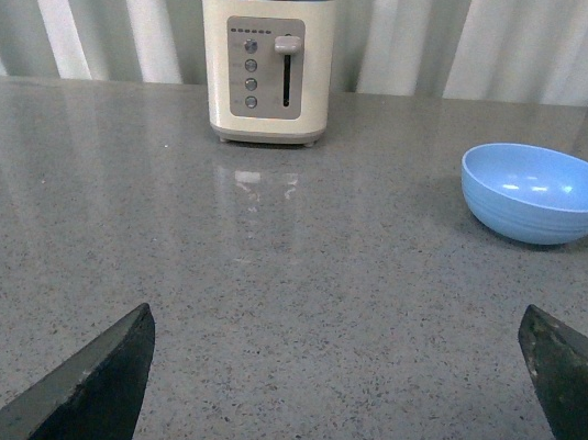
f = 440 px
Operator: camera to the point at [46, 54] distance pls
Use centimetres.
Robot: The depth is 80.3 cm.
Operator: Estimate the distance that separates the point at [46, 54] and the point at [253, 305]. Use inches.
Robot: Roughly 29.5 in.
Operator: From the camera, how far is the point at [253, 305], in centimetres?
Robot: Depth: 30.8 cm.
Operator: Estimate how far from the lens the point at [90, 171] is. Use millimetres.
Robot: Approximately 488 mm.
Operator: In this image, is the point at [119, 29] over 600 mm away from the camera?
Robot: Yes
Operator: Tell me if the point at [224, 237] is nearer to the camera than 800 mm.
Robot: Yes
